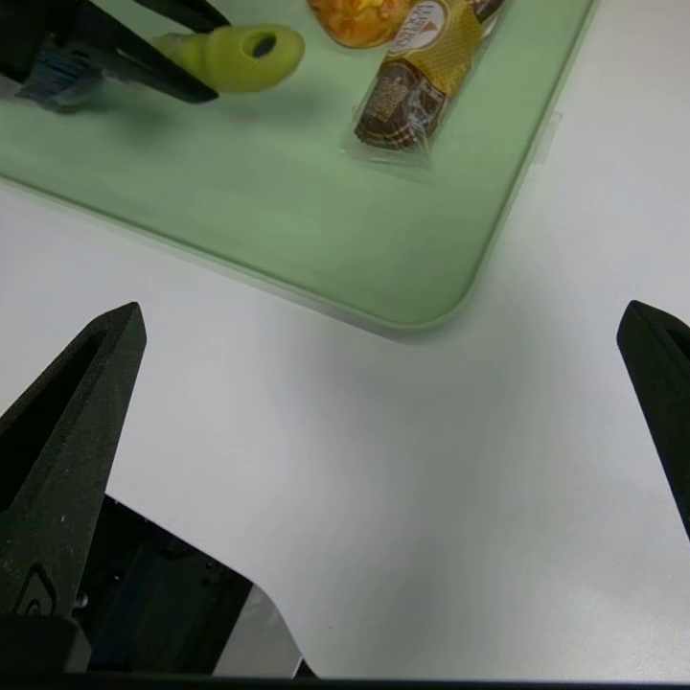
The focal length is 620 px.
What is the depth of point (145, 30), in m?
0.415
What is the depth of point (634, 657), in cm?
25.4
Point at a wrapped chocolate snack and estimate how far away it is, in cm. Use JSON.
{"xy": [417, 77], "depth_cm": 31.6}
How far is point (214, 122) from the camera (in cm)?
38.4
